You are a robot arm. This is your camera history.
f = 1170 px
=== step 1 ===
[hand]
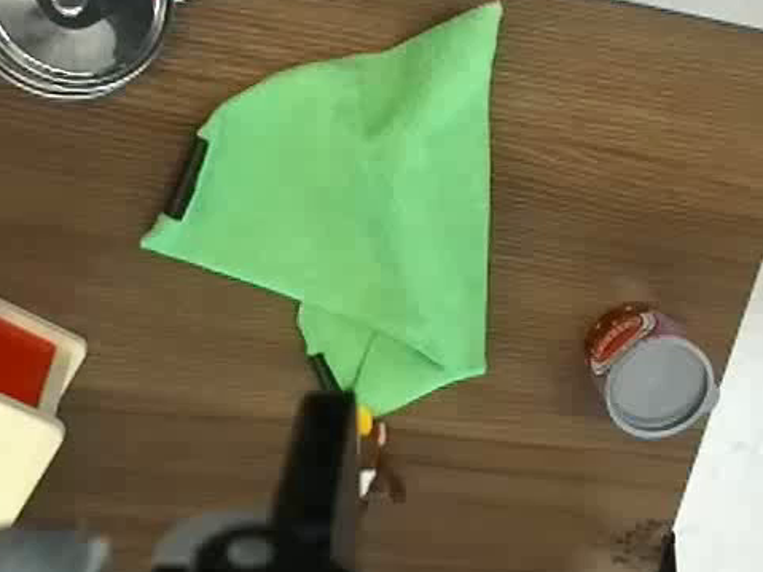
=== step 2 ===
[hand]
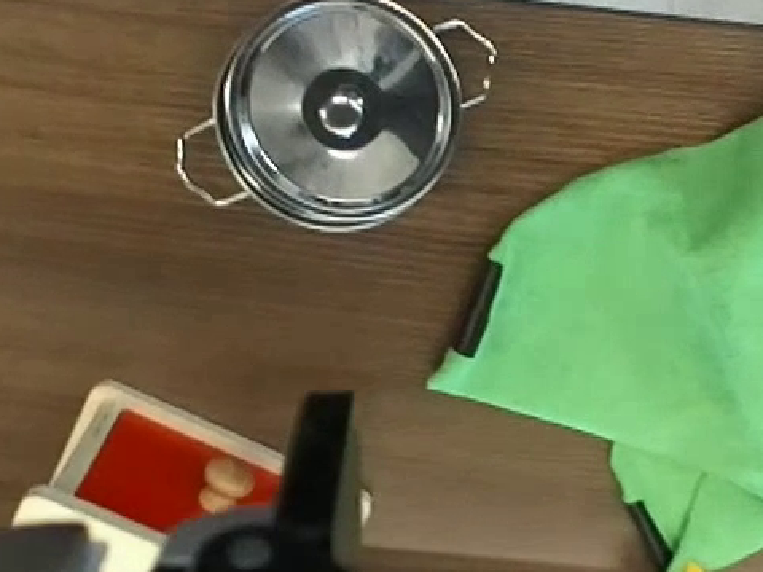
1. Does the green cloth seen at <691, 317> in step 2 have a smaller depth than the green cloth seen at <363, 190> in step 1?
yes
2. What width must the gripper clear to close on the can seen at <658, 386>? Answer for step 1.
approx. 6.7 cm
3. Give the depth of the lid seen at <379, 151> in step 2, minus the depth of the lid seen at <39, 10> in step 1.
-8.5 cm
